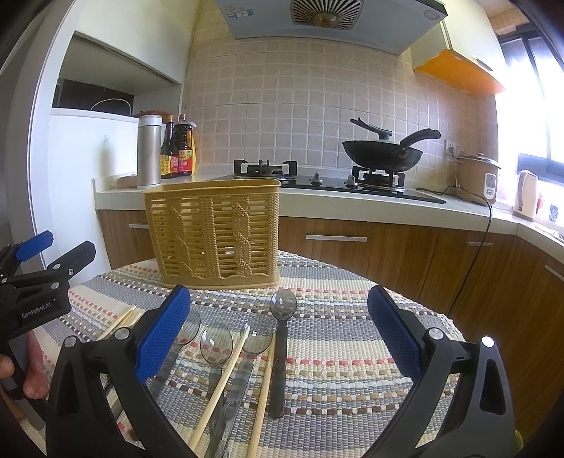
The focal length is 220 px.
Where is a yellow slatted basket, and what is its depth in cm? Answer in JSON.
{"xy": [215, 232], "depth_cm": 26.9}
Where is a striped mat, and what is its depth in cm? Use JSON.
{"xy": [338, 338], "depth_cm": 21.3}
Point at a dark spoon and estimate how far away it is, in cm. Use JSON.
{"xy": [282, 317], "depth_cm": 24.7}
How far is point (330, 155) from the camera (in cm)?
98.7
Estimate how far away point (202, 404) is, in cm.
13.0
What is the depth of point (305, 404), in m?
0.138
